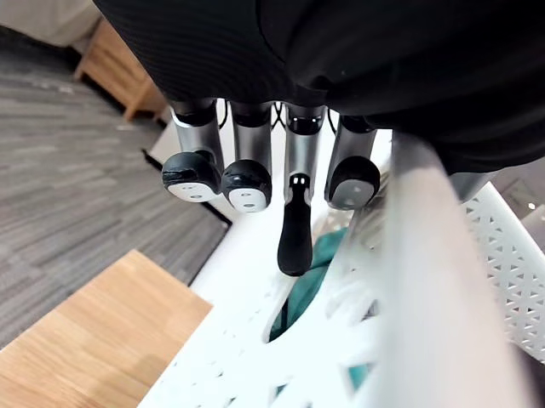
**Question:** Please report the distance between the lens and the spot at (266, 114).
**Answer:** 10.5 cm, roughly.

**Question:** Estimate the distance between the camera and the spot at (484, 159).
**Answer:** Maybe 7.3 cm.

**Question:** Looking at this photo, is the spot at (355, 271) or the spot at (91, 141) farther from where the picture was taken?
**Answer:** I'd go with the spot at (91, 141).

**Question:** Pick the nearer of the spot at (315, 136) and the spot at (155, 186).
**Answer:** Pretty sure it's the spot at (315, 136).

